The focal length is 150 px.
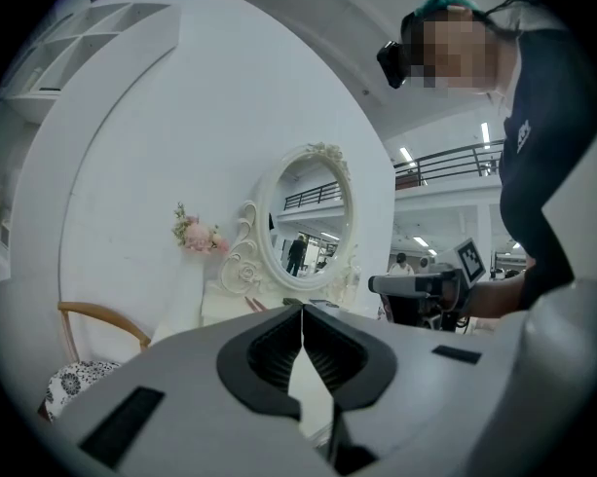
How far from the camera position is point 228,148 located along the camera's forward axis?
0.460m

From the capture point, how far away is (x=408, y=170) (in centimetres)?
287.4

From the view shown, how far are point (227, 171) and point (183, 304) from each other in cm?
43.9

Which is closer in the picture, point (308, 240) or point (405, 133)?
point (308, 240)

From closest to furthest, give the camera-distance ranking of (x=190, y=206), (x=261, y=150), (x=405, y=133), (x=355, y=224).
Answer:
(x=190, y=206) < (x=261, y=150) < (x=355, y=224) < (x=405, y=133)

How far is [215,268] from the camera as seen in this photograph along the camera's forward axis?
1.450 feet

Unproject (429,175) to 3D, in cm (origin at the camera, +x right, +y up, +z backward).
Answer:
(317.0, 150.2, -264.9)

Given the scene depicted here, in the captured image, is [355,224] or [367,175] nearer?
[355,224]

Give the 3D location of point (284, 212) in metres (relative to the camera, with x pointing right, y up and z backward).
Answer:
(-0.056, 0.106, -0.595)

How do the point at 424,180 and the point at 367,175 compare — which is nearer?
the point at 367,175

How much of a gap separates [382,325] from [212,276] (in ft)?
1.636

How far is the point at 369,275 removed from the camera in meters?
0.907

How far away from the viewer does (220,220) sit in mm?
452

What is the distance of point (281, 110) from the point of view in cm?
55.6

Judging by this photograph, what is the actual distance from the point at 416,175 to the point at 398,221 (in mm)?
1395

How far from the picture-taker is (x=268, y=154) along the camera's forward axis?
532mm

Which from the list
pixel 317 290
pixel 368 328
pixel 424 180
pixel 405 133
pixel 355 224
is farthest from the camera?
pixel 405 133

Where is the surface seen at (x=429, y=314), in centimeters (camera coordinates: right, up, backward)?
(20.8, -12.4, -17.1)

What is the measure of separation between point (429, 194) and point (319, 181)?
3069 millimetres

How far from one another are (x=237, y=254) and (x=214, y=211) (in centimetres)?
16.1

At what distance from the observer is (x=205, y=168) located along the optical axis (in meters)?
0.429

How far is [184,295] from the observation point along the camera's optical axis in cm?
32.0

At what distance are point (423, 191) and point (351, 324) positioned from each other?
3643 mm
